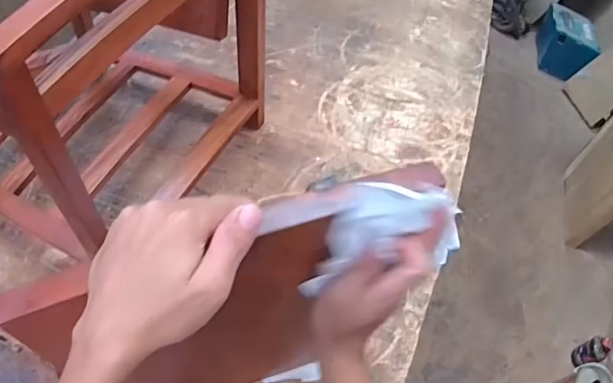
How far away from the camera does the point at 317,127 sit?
0.97m

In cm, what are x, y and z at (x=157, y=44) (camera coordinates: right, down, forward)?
(-34.4, -37.6, 110.7)

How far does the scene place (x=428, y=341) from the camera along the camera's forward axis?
1.62 m

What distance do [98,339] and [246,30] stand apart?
0.61 meters

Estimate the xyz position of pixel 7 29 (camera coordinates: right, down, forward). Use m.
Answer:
(-0.234, -0.151, 0.329)

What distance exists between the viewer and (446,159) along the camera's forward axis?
0.96 m

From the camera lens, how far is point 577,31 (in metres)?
2.65

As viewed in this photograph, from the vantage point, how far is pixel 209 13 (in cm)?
70.4

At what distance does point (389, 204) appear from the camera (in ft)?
1.21

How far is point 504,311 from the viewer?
1.74m

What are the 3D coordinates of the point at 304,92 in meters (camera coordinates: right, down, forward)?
(0.000, -0.216, 1.031)

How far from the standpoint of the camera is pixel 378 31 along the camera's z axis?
120.5cm

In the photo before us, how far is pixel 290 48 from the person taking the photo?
3.699 feet
